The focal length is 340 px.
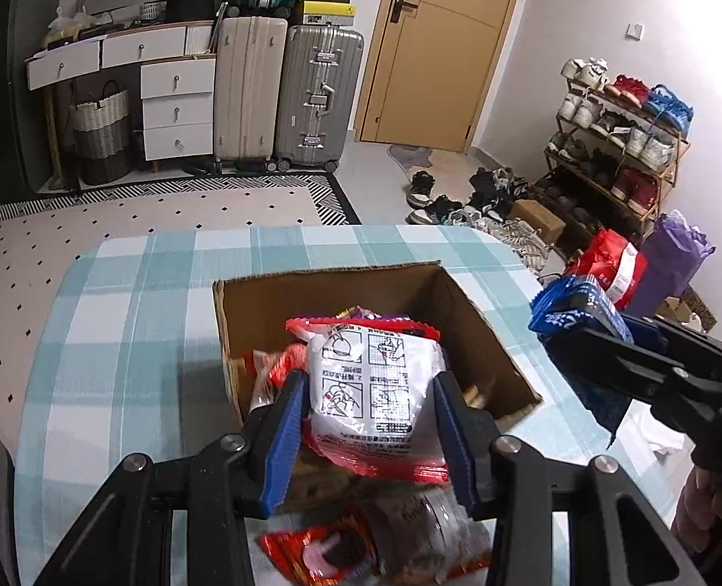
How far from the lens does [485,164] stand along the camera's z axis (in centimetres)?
227.3

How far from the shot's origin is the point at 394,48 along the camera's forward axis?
1.695 meters

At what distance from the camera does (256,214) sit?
127.1cm

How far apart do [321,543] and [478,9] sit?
2.587 metres

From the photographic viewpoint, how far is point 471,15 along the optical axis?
1586mm

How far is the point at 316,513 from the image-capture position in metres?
0.217

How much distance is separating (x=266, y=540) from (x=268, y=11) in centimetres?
167.8

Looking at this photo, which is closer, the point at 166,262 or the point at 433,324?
the point at 433,324

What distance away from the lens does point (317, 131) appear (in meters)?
1.473

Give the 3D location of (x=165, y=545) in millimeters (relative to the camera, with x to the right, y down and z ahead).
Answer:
(-44, 56, 50)

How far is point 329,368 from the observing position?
11.0 cm

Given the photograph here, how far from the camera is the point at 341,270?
0.266 meters

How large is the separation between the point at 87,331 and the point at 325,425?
34.0 cm

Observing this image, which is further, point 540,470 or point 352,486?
point 352,486

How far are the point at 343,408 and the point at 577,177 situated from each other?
1.859m

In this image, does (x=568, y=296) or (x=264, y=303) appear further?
(x=264, y=303)

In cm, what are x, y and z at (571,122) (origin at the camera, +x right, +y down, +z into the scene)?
(100.6, -81.9, 124.5)

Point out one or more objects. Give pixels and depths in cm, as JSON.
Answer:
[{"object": "beige hard-shell suitcase", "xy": [246, 87], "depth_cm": 123.1}, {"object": "grey hard-shell suitcase", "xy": [315, 95], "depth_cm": 133.9}, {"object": "wooden shoe rack", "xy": [618, 143], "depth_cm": 103.4}, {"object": "tan wooden door", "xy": [438, 44], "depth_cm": 172.0}]
